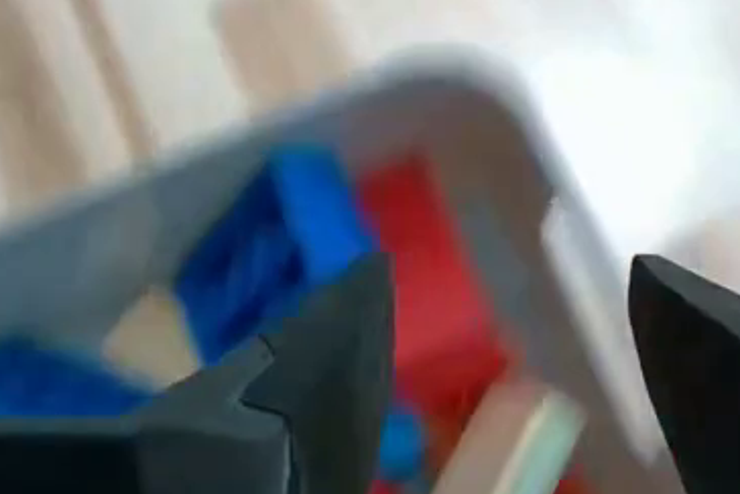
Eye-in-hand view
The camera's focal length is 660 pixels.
what's the side-to-side gap from the fingers to the blue block at (289, 236)
Use a full sentence.
The side offset from the fingertips to the blue block at (289, 236) works out to 0.049m to the left.
I need the approach-axis distance from the fingertips to the blue block at (289, 236). Use a full sentence.
Measured along the approach axis, the fingertips are short of the blue block at (289, 236) by 0.040m.
